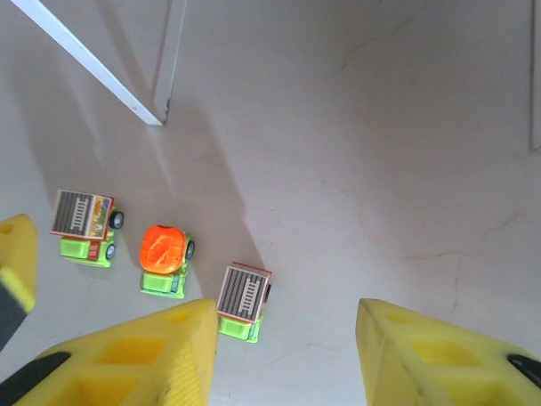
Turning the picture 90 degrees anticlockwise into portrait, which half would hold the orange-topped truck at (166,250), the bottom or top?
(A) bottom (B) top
(A)
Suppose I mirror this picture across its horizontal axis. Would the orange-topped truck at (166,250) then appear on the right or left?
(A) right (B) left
(B)
